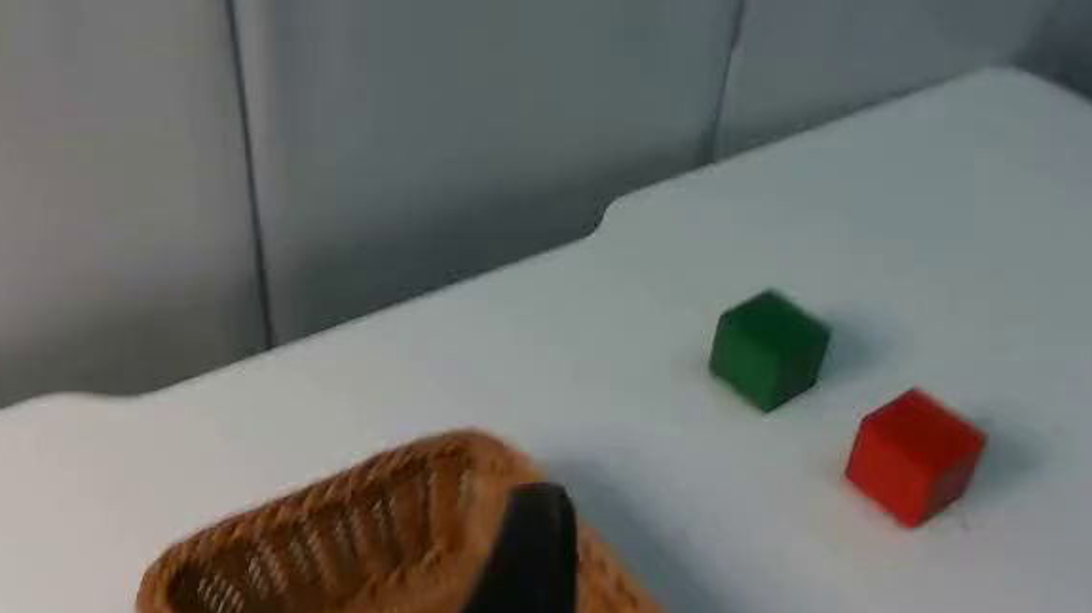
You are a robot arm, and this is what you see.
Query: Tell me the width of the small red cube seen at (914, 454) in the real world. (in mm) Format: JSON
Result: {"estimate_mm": 69}
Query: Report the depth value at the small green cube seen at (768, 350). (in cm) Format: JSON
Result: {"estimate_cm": 71.5}
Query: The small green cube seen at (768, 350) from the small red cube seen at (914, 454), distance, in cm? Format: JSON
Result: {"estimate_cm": 10.7}
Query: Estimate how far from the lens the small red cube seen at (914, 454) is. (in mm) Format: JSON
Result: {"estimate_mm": 646}
